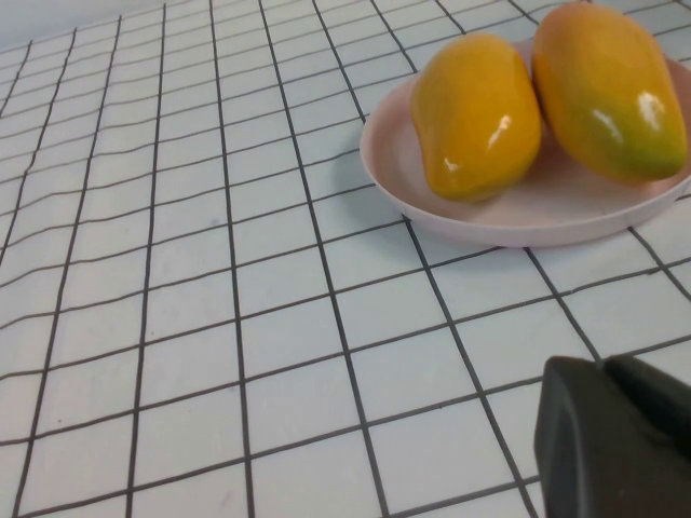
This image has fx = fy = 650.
Prompt: the depth at the pink plate at [518, 221]?
[A] 329 mm
[B] 92 mm
[C] 174 mm
Response: A

Prompt: the depth at the spot at pixel [259, 240]?
[A] 187 mm
[B] 366 mm
[C] 261 mm
Response: B

Prompt: the depth at the spot at pixel [232, 430]?
[A] 275 mm
[B] 529 mm
[C] 74 mm
[D] 143 mm
Response: A

